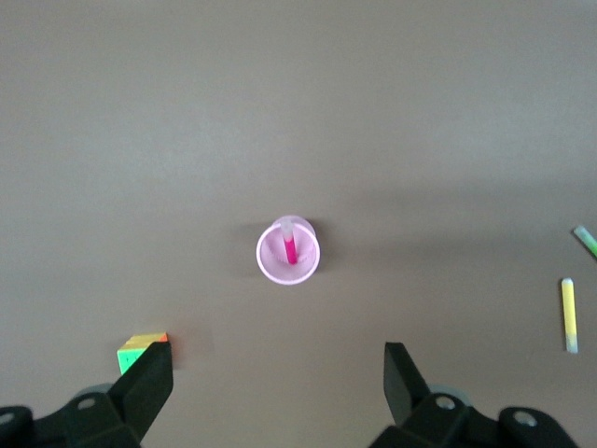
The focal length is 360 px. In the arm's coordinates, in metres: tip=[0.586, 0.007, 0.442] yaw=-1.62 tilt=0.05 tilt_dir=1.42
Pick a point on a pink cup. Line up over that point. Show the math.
Pink cup: pixel (272, 260)
Going straight down, the gripper lands at: (307, 244)
Gap right in the image ≈ -0.054 m
Gap up in the image ≈ -0.022 m
Image right, in the arm's axes = (cos(yaw), sin(yaw)) = (cos(-1.62), sin(-1.62)) = (-0.049, -0.999)
Image up, in the arm's axes = (-sin(yaw), cos(yaw)) = (0.999, -0.049)
Move = gap right × image right + gap up × image up = -0.054 × (-0.049, -0.999) + (-0.022) × (0.999, -0.049) = (-0.019, 0.055) m
Goal = tip + move = (0.586, 0.007) + (-0.019, 0.055) = (0.567, 0.062) m
Length of the move = √((-0.019)² + 0.055²) = 0.058 m
Already lined up (within 0.02 m)? 0.058 ≥ 0.02, so no
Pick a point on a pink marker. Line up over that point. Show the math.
Pink marker: pixel (286, 226)
Going straight down, the gripper lands at: (307, 244)
Gap right in the image ≈ -0.025 m
Gap up in the image ≈ 0.037 m
Image right, in the arm's axes = (cos(yaw), sin(yaw)) = (cos(-1.62), sin(-1.62)) = (-0.049, -0.999)
Image up, in the arm's axes = (-sin(yaw), cos(yaw)) = (0.999, -0.049)
Move = gap right × image right + gap up × image up = -0.025 × (-0.049, -0.999) + 0.037 × (0.999, -0.049) = (0.038, 0.023) m
Goal = tip + move = (0.586, 0.007) + (0.038, 0.023) = (0.624, 0.030) m
Length of the move = √(0.038² + 0.023²) = 0.044 m
Already lined up (within 0.02 m)? 0.044 ≥ 0.02, so no
